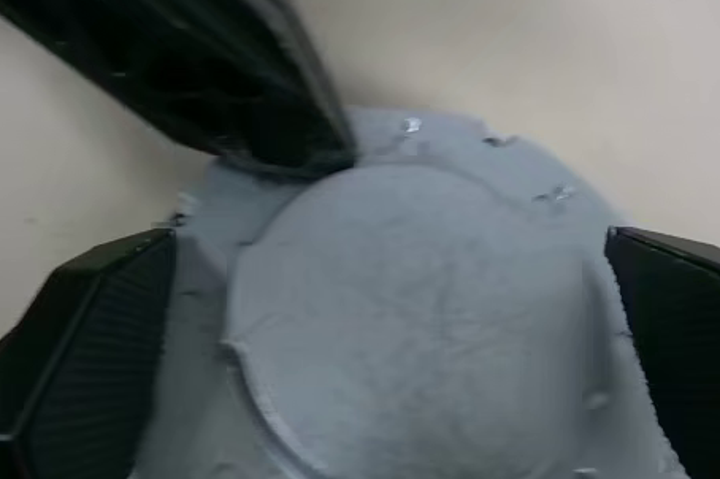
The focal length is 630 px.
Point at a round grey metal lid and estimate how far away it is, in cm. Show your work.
Position in the image: (411, 319)
Edge pixels: (227, 334), (592, 348)
Apparent span = √((592 − 227)² + (348 − 334)²) = 365 px
Real span ≈ 5.3 cm
Depth = focal length × real span ÷ apparent span = 630 × 5.3 ÷ 365 = 9.1 cm
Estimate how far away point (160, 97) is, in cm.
9.5
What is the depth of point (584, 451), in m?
0.084
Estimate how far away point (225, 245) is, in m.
0.101
